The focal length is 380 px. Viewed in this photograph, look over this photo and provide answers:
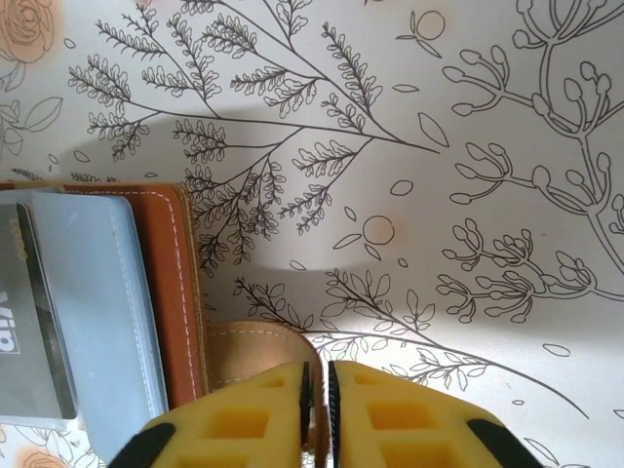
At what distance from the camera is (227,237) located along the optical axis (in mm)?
125

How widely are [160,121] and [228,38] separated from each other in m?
0.034

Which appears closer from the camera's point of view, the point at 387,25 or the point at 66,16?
the point at 387,25

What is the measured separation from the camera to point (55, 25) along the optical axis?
12.5cm

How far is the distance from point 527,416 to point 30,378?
0.589ft

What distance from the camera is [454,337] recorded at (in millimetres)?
111

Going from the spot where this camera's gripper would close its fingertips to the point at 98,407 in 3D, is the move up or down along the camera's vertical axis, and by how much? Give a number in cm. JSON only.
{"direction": "down", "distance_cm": 2.3}

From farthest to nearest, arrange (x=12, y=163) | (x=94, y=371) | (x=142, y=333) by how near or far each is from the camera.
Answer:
1. (x=12, y=163)
2. (x=94, y=371)
3. (x=142, y=333)

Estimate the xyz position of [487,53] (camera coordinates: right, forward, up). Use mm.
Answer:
(43, 93, 45)

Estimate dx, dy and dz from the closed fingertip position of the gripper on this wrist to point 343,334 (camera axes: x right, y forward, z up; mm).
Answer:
(8, 28, 3)

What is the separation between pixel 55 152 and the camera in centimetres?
13.7

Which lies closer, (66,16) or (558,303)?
(558,303)

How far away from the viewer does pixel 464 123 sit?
0.098m

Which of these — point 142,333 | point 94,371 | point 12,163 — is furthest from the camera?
point 12,163

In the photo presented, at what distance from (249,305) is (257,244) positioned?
22 mm

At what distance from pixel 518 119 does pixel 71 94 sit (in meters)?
0.140

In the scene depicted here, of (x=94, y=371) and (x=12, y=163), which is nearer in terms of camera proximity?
(x=94, y=371)

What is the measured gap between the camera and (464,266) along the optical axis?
0.106 metres

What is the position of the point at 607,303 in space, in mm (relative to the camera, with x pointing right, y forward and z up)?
(77, 98, -18)

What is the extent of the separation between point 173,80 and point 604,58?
11.6 cm

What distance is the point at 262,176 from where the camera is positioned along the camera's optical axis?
117mm

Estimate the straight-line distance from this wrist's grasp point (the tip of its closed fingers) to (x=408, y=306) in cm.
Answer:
3.6

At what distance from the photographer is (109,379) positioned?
115 mm

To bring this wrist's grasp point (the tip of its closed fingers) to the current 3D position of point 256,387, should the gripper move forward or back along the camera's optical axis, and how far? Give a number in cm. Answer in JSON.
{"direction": "back", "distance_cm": 1.8}

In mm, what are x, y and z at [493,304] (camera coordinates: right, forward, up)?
(50, 106, -20)

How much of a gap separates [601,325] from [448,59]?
80mm

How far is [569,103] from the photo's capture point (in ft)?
0.299
